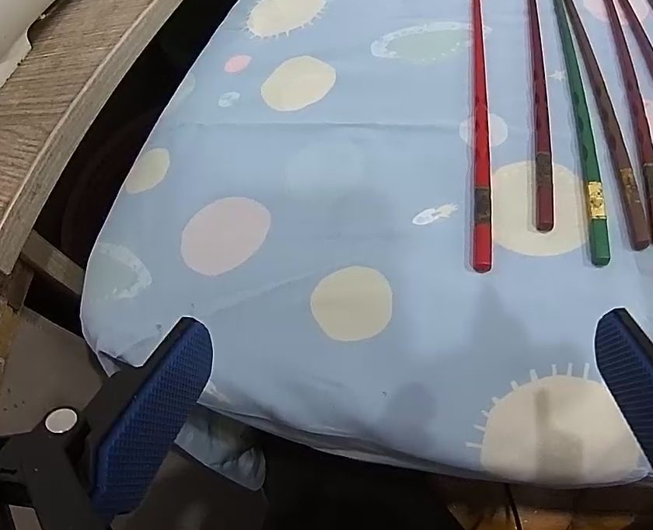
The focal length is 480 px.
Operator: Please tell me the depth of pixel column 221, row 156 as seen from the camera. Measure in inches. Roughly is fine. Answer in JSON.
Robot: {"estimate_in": 11}
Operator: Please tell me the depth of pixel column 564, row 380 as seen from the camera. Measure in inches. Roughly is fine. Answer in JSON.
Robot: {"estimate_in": 6}
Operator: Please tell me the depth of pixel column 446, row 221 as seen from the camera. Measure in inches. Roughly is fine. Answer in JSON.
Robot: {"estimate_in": 8}
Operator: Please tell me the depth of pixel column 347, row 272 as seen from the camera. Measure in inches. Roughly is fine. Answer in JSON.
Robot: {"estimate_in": 8}
